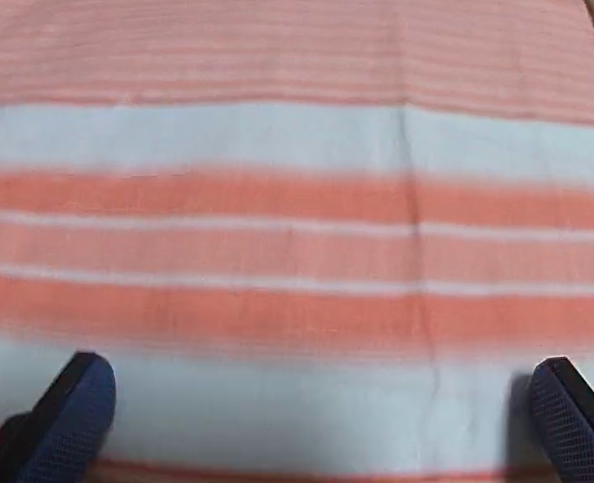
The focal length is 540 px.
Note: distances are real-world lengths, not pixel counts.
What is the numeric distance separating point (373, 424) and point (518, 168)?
0.087 metres

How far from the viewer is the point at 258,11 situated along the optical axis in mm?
187

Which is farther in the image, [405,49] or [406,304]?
[405,49]

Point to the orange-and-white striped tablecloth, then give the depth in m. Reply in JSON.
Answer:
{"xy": [194, 56], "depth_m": 0.174}

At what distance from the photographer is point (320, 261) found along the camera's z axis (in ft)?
0.435

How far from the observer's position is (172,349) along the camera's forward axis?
0.120 m

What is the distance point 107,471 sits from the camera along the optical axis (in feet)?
0.344

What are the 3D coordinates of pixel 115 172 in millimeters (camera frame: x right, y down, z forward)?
(-52, -19, 148)

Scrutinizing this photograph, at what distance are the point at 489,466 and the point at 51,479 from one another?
0.089m

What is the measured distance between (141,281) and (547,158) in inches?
4.80

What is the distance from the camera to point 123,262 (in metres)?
0.132

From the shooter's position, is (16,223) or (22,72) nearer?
(16,223)

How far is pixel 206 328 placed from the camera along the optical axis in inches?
4.85

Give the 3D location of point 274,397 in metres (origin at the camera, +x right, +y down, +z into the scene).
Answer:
(-0.005, 0.034, 0.115)

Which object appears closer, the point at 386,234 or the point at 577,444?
the point at 577,444

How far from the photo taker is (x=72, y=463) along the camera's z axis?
9.1 centimetres

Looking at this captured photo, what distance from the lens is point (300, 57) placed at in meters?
0.173

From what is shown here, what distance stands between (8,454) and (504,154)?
14.8 cm
